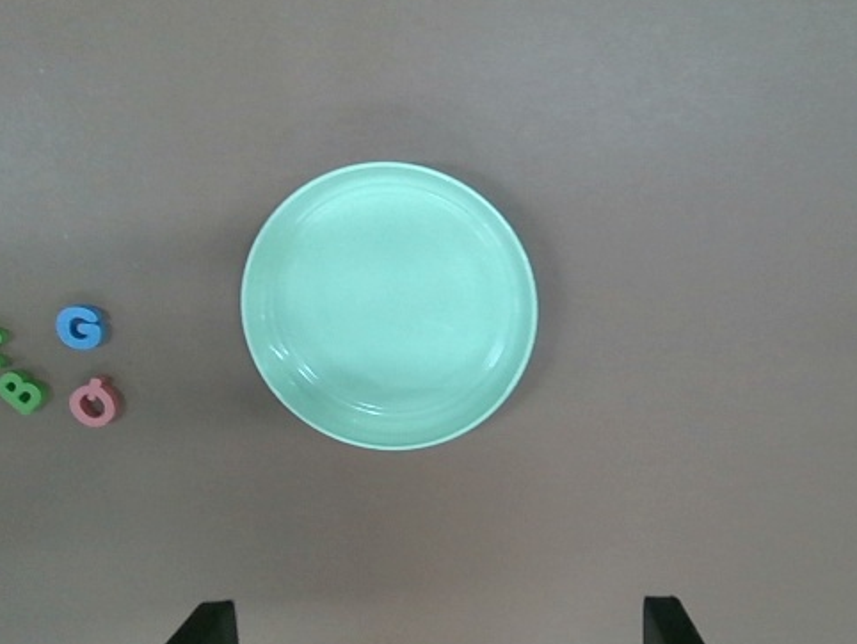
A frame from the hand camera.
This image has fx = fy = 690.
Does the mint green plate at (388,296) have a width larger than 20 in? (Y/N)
N.
